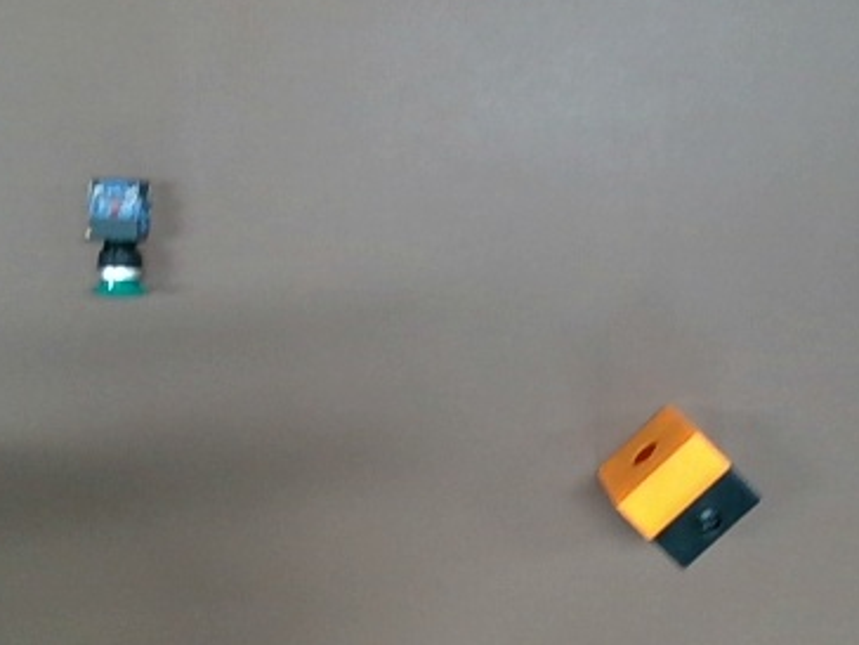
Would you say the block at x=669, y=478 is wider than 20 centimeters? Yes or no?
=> no
